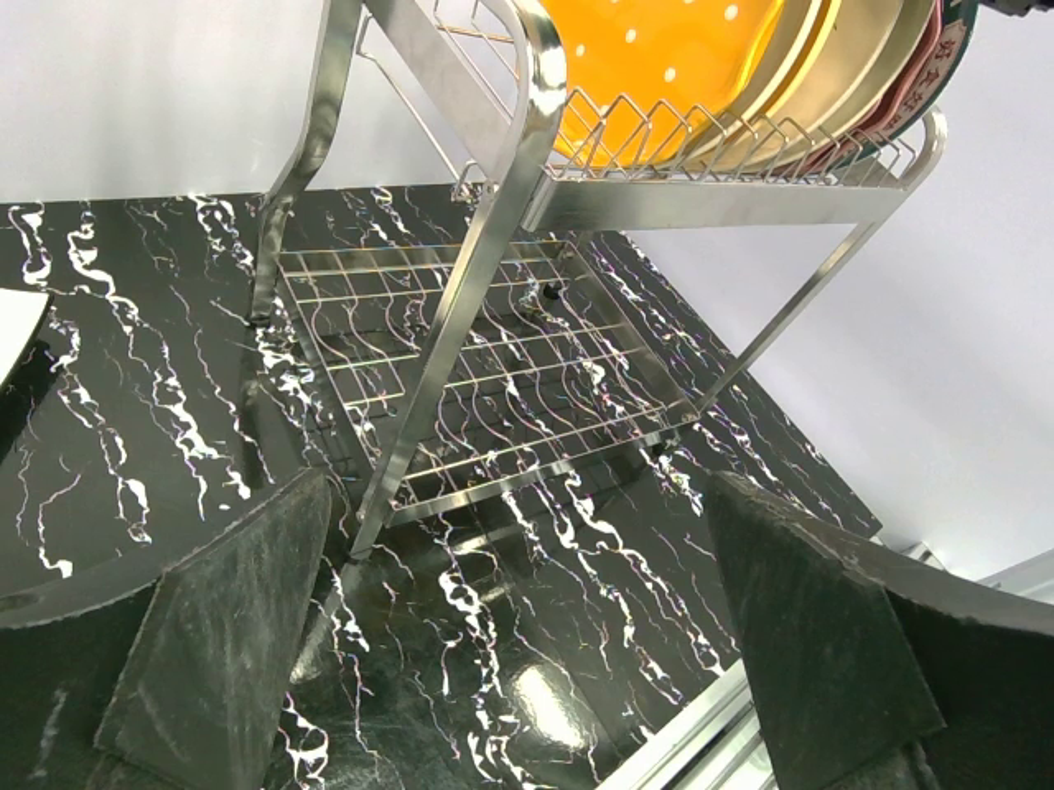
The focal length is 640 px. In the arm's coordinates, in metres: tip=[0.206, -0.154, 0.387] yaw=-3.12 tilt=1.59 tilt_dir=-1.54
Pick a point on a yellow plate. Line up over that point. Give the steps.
Yellow plate: at (667, 56)
Spot straight below the gripper: (298, 788)
Error right in the picture ≈ 0.082 m
Error up in the picture ≈ 0.308 m
Picture right, in the arm's axes = (cos(yaw), sin(yaw)) = (cos(-3.12), sin(-3.12)) = (-1.000, -0.022)
Picture up, in the arm's axes = (-sin(yaw), cos(yaw)) = (0.022, -1.000)
Move = error right × picture right + error up × picture up = 0.082 × (-1.000, -0.022) + 0.308 × (0.022, -1.000) = (-0.075, -0.310) m
New position = tip + move = (0.206, -0.154) + (-0.075, -0.310) = (0.131, -0.464) m
Distance to move = √((-0.075)² + (-0.310)²) = 0.319 m
Already lined up (within 0.02 m)? 0.319 ≥ 0.02, so no
